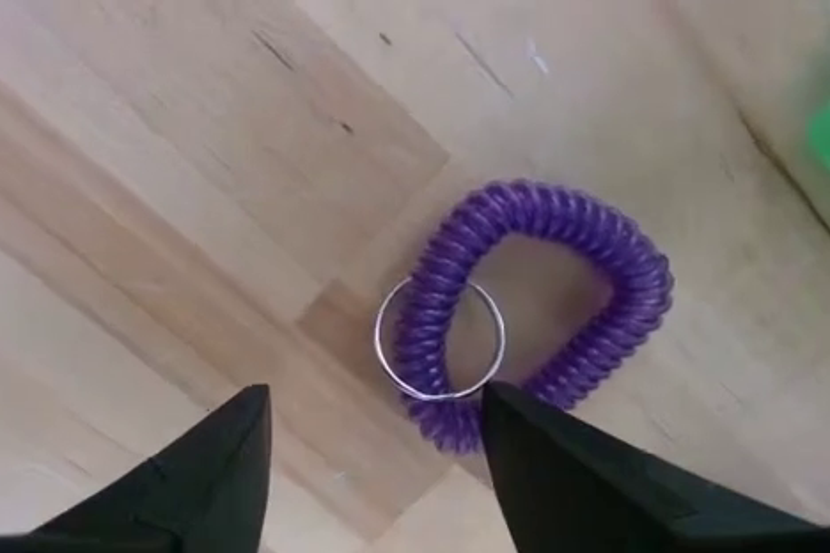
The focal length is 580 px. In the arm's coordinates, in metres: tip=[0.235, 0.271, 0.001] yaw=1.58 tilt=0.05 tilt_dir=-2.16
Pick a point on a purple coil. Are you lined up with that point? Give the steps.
Purple coil: at (552, 213)
Where the gripper would land: (388, 394)
Gap right in the image ≈ 0.027 m
Gap up in the image ≈ 0.038 m
Image right, in the arm's axes = (cos(yaw), sin(yaw)) = (cos(1.58), sin(1.58)) = (-0.009, 1.000)
Image up, in the arm's axes = (-sin(yaw), cos(yaw)) = (-1.000, -0.009)
Move = gap right × image right + gap up × image up = 0.027 × (-0.009, 1.000) + 0.038 × (-1.000, -0.009) = (-0.038, 0.027) m
Target = tip + move = (0.235, 0.271) + (-0.038, 0.027) = (0.197, 0.298) m
Length of the move = √((-0.038)² + 0.027²) = 0.047 m
Lined up (within 0.02 m)? 0.047 ≥ 0.02, so no
